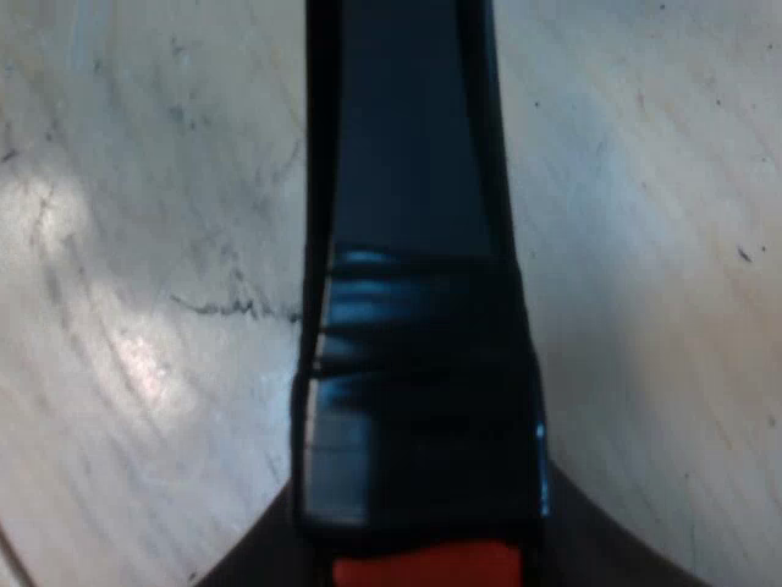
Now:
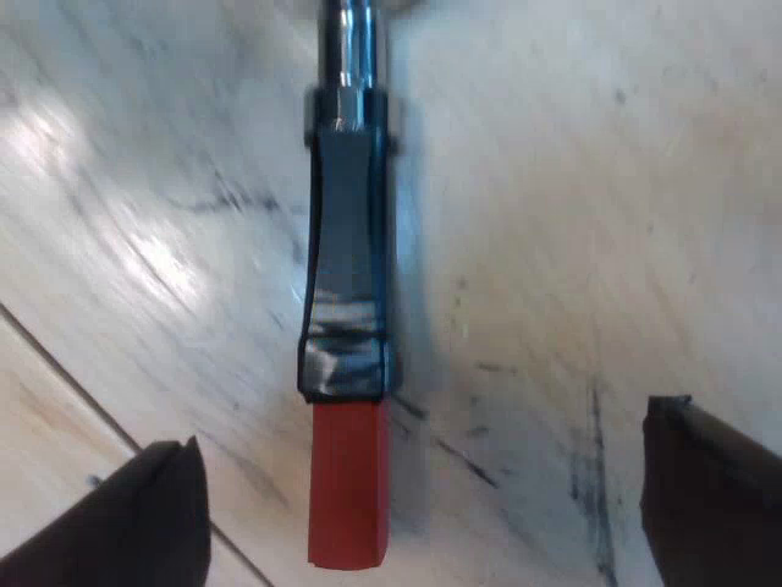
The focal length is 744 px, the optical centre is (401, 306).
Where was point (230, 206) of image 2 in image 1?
[245, 313]
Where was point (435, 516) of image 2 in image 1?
out of view
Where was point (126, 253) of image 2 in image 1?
[100, 354]
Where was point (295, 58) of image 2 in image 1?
hidden
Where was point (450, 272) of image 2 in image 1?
hidden
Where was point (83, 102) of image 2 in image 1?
[95, 167]
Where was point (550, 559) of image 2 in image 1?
out of view
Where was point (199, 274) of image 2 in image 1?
[185, 391]
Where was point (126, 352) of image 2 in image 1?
[68, 480]
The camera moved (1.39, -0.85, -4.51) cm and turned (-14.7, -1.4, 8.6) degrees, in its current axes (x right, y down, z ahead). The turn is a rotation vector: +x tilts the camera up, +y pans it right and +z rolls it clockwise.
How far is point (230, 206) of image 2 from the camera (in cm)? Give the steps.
Same point in image 1: (245, 313)
Lens distortion: small
Corrected for the turn = (245, 313) rotated by (14.7, 1.4, -8.6) degrees = (248, 142)
Shift in y = 142 - 206 = -64 px
Pixels from centre = 142 - 306 = -164 px
Depth = (focal length · move down - pixels from centre · move ahead) / shift = (744 · (-0.85) - (-164) · (-4.51)) / (-64) = (-632.4 - 739.64) / (-64) = -1372.04 / (-64) = 21.4 cm
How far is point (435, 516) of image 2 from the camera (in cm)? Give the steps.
Same point in image 1: out of view, so can't triangulate
Depth by eye ≈ 22.6 cm
